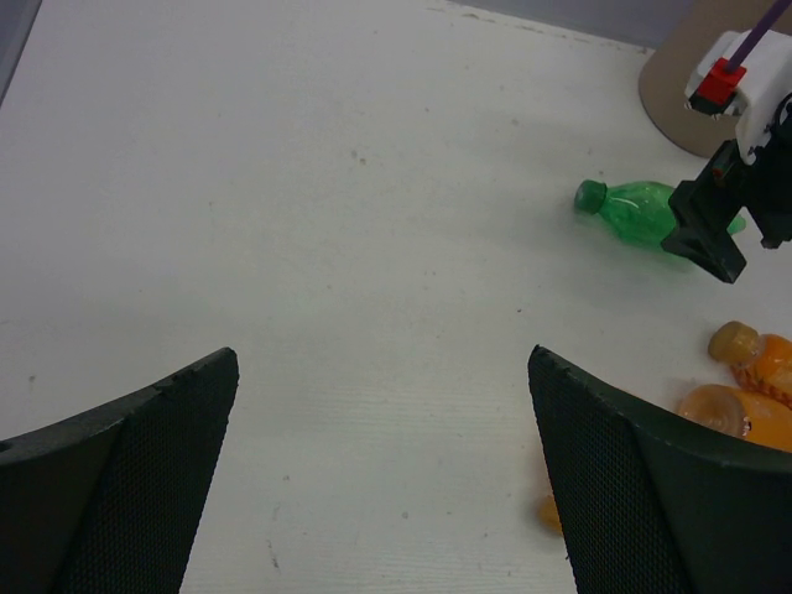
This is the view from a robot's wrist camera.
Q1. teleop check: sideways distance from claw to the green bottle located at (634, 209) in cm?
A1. My estimate is 23.1 centimeters right.

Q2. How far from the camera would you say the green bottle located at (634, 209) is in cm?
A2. Depth: 45.9 centimeters.

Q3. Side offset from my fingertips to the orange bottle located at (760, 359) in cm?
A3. Close to 33.5 centimeters right.

